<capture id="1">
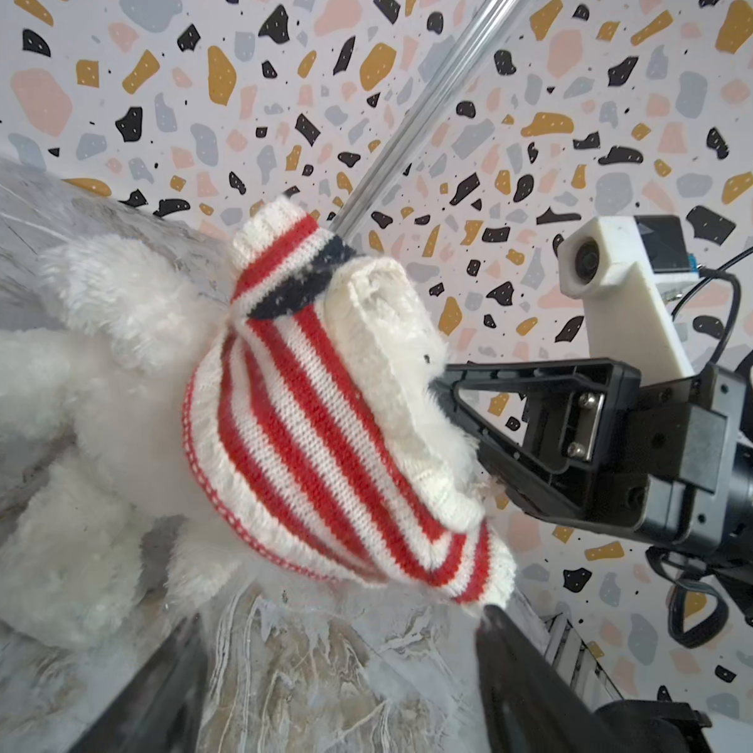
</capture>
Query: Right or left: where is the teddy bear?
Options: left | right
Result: left
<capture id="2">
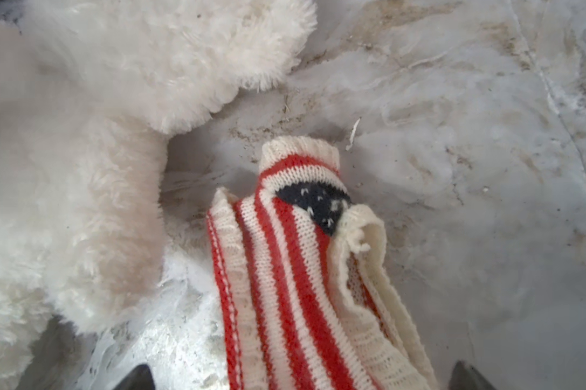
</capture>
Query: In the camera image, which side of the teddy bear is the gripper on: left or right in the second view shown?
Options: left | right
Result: right
